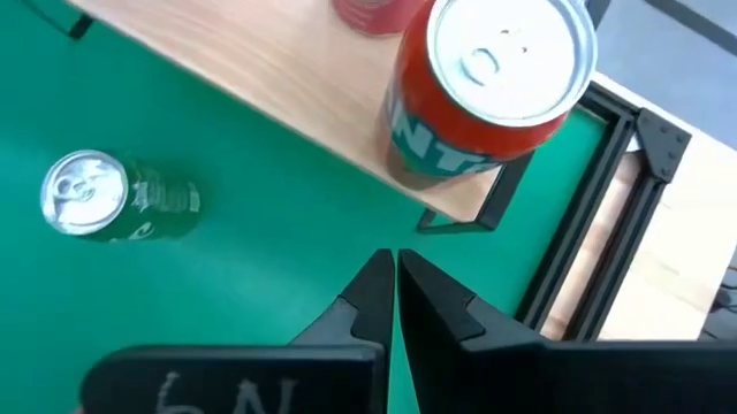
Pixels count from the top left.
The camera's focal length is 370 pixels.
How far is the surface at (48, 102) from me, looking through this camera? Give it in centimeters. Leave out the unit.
36.3

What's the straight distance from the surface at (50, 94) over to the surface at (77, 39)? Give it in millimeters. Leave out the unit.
62

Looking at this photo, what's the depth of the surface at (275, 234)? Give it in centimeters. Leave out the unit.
36.9

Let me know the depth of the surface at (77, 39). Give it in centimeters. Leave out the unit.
37.0

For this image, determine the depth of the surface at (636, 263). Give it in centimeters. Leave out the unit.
39.1

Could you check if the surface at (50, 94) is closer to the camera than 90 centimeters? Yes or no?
yes

